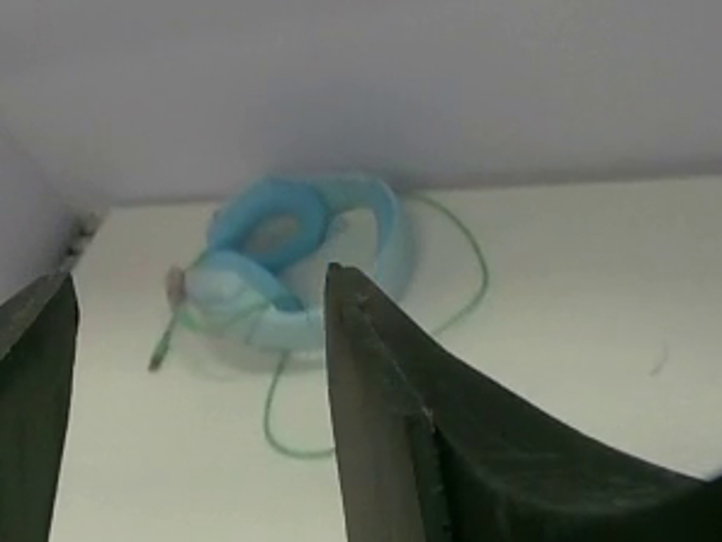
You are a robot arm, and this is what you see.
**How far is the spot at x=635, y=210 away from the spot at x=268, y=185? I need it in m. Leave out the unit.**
0.316

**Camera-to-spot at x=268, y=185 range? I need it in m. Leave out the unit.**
0.885

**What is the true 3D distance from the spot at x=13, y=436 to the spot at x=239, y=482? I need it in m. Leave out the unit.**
0.705

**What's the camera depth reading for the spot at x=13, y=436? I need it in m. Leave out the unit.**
0.106

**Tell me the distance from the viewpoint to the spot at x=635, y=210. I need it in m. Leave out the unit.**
0.821

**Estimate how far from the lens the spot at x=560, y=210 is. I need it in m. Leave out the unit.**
0.854

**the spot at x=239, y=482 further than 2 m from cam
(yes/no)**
no

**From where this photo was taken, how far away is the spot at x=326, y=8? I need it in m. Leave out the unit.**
0.794

